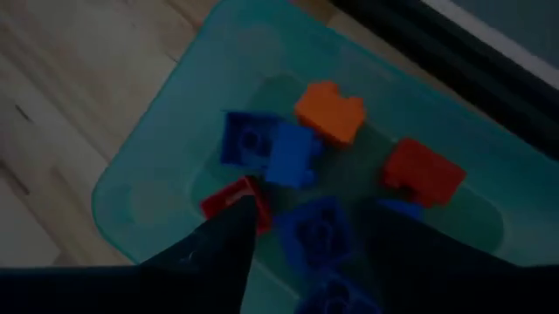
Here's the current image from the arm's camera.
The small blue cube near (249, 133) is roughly 2.6 cm across.
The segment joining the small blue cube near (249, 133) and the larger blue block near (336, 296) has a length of 9.5 cm.
